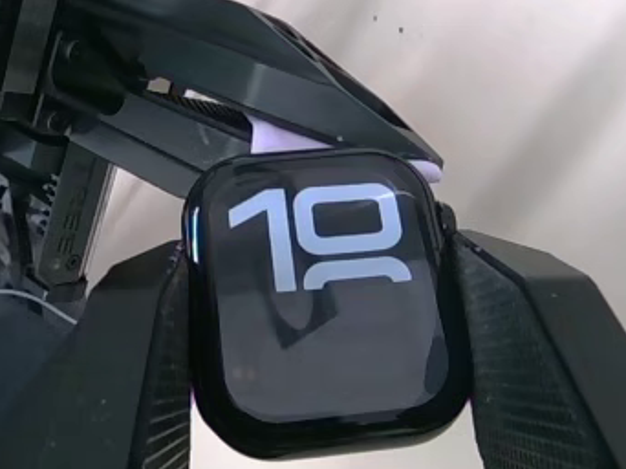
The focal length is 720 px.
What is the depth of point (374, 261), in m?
0.093
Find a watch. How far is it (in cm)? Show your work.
Location: (324, 303)
Endpoints: (316, 152), (336, 452)
Size in the image = sqrt((336 - 316)^2 + (452 - 152)^2) = 301 px
Physical size ≈ 4.0 cm
Depth = focal length * physical size / size in the image = 720 * 4.0 / 301 = 9.6 cm
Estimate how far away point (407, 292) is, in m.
0.092
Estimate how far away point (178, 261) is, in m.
0.091
